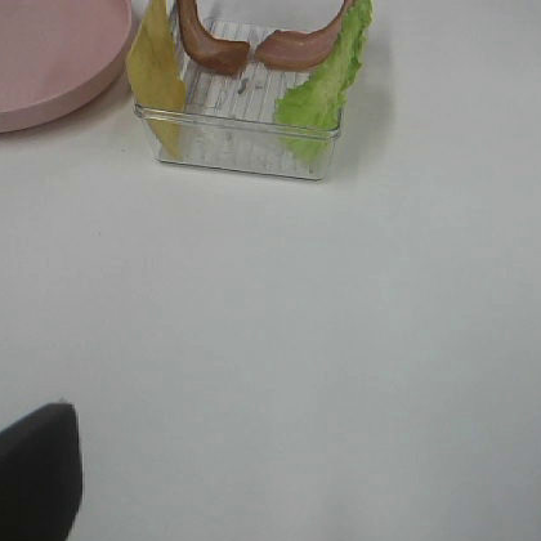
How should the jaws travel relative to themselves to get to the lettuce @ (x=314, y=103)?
left by 0.001 m, then up by 0.032 m, then forward by 0.342 m
